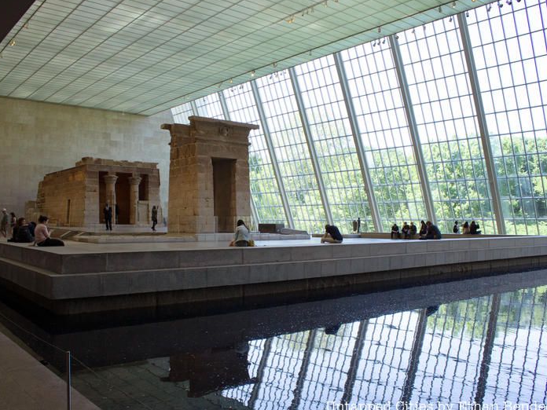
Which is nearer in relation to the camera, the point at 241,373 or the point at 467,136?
the point at 241,373

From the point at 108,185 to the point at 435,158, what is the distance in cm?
1865

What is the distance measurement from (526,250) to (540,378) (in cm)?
1600

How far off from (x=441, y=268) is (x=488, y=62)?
1404 centimetres

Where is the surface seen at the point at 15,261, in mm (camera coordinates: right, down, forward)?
(-6393, 1411, 12402)

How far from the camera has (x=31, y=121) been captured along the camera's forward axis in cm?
3896

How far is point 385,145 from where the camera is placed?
102 ft

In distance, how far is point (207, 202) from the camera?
19.1 metres

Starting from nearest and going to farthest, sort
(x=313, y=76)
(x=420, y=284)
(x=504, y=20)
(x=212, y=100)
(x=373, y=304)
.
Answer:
(x=373, y=304), (x=420, y=284), (x=504, y=20), (x=313, y=76), (x=212, y=100)

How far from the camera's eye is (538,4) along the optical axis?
2344 cm

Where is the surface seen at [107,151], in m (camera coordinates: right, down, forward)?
(-14.04, -4.54, 42.52)

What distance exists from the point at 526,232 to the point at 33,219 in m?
29.2

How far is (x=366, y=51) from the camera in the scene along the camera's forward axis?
30.4 metres

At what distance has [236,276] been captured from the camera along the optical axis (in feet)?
36.8

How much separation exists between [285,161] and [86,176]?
1509 centimetres

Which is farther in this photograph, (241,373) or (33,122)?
(33,122)

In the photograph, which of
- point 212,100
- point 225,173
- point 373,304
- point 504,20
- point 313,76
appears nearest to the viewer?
point 373,304

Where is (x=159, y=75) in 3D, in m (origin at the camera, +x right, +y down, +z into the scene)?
(-7.65, -8.64, 33.77)

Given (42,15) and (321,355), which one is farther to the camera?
(42,15)

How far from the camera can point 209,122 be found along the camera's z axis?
64.7 ft

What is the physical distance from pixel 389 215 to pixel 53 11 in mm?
21609

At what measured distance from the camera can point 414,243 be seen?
16028mm

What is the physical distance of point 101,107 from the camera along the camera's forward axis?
42438mm
